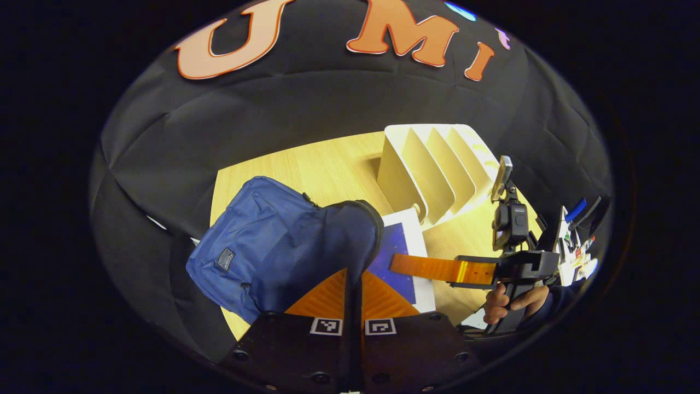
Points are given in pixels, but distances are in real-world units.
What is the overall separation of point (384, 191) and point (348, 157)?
19.0 centimetres

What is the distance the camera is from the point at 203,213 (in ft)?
1.599

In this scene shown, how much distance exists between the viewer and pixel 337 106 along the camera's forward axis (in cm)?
46.6

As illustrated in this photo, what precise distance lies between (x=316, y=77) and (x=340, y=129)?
244 millimetres

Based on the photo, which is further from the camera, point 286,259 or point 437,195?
point 437,195

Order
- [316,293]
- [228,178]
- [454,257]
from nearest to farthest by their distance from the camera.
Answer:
[316,293] → [454,257] → [228,178]

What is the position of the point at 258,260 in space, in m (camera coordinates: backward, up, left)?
(-0.269, -0.123, 0.164)

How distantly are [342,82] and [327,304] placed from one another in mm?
531

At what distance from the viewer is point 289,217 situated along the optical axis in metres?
0.325

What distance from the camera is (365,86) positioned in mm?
415

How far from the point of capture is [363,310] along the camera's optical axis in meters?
0.081

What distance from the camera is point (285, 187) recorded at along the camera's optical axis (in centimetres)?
34.5

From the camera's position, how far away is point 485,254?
37.7 cm

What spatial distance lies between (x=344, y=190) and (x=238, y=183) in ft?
1.112

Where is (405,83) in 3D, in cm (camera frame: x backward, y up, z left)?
(-43.7, 44.3, -18.6)

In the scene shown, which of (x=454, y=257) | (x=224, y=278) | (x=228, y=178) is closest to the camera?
(x=224, y=278)

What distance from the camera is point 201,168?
427mm

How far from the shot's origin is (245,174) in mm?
496

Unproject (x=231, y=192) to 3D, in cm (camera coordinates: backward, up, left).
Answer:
(-45.7, 3.0, 37.1)

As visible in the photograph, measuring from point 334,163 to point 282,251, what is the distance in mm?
367

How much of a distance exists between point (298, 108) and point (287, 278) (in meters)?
0.477

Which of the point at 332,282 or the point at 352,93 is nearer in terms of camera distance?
the point at 332,282

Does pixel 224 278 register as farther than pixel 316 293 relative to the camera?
Yes
